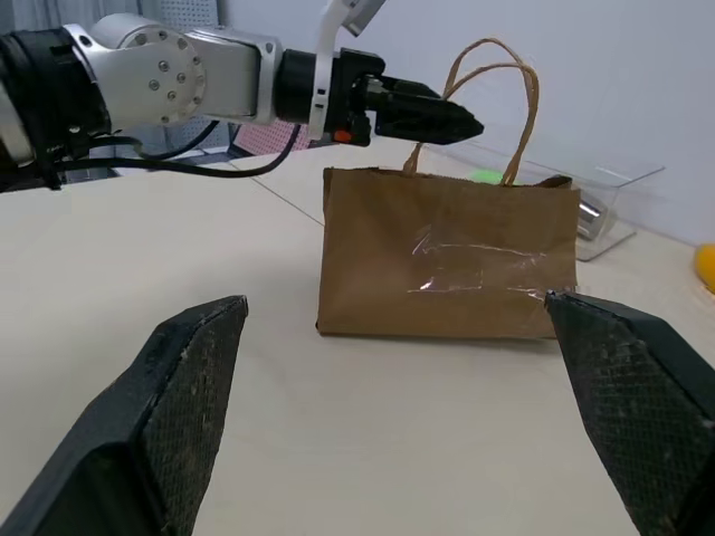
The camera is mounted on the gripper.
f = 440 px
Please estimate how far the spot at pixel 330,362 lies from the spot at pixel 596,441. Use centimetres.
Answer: 26.6 cm
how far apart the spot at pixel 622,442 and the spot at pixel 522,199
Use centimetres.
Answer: 29.2 cm
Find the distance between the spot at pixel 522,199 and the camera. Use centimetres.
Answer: 34.1 cm
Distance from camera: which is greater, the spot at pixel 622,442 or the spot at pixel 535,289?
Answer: The spot at pixel 535,289
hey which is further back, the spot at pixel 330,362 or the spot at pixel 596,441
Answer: The spot at pixel 330,362
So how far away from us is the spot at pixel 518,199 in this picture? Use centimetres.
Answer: 34.1 cm
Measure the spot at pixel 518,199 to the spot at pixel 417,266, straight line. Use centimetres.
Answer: 9.3 cm
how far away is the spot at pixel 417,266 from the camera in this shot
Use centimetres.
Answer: 35.5 cm
